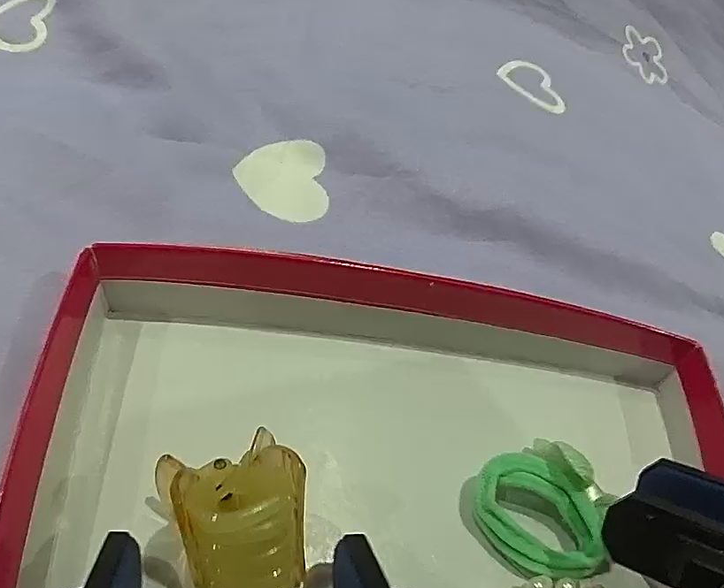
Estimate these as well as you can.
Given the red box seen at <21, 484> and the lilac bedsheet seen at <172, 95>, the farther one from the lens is the lilac bedsheet.
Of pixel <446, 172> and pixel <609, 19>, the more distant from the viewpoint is pixel <609, 19>.
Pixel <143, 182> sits 176 millimetres from the camera.
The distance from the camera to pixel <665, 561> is 105 millimetres.
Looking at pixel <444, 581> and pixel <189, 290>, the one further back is pixel <189, 290>.
